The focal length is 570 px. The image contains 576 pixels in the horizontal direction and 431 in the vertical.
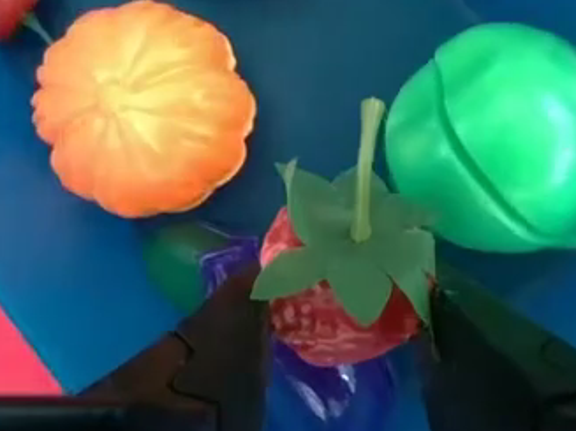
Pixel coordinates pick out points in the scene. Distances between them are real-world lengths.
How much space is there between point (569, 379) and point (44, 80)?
0.116 metres

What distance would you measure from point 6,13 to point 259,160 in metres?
0.074

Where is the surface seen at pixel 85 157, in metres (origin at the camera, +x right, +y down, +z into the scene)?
(-0.043, -0.012, 0.122)

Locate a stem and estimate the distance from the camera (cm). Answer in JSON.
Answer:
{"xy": [367, 169], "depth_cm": 9.8}

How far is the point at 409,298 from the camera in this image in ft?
0.300

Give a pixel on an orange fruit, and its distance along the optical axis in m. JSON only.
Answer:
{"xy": [143, 108], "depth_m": 0.120}

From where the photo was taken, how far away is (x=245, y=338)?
0.242ft

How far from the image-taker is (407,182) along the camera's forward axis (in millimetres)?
123

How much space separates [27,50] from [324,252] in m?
0.109

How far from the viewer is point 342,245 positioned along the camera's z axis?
9.5 cm

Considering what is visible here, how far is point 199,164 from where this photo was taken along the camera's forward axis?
0.406 ft

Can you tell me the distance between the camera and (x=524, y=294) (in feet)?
0.488

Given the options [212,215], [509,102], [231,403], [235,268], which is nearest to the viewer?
[231,403]

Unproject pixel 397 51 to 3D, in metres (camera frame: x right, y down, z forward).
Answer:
(0.029, -0.044, 0.150)

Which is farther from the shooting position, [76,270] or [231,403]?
[76,270]

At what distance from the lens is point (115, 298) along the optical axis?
12.4 centimetres

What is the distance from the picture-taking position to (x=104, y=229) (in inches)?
5.46

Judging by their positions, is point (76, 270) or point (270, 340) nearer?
point (270, 340)

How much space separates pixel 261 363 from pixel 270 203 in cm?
7.8
